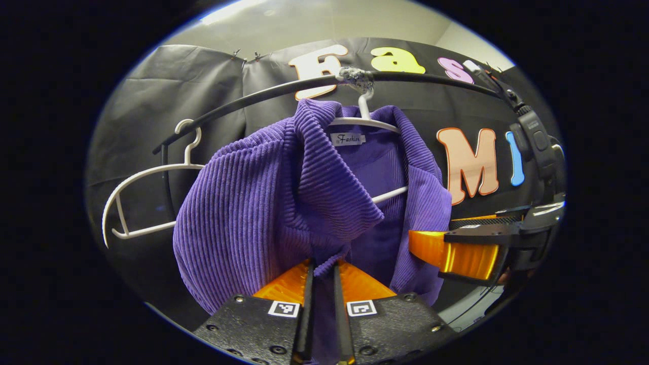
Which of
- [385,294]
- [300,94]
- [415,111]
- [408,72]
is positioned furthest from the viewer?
[300,94]

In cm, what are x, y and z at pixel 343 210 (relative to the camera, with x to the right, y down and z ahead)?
(1.3, 2.0, 11.0)

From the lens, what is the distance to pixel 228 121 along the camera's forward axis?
479 millimetres

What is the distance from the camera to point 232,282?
78 millimetres

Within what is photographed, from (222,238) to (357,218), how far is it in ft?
0.309

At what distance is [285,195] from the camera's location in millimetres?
102

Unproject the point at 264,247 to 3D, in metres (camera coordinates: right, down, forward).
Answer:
(-0.037, 0.044, 0.089)

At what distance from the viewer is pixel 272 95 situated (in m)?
0.164

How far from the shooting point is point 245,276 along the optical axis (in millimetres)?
82

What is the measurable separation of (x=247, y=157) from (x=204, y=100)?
573 mm

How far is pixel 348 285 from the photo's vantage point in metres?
0.088

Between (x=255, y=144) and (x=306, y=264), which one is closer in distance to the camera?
(x=255, y=144)

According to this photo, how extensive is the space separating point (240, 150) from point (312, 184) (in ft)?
0.169

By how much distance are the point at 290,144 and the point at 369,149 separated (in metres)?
0.098

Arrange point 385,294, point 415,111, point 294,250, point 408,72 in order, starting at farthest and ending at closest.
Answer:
point 415,111 > point 408,72 > point 294,250 > point 385,294

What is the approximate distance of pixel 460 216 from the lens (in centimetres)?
41.3

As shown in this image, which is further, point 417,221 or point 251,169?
point 417,221

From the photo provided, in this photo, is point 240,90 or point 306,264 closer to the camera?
point 306,264

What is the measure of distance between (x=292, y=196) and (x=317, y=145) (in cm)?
4.1

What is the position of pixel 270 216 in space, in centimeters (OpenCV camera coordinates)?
(-3.2, 2.1, 9.1)

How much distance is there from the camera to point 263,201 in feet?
0.296

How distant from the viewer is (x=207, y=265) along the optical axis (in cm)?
7.2

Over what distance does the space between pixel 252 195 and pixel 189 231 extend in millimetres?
51
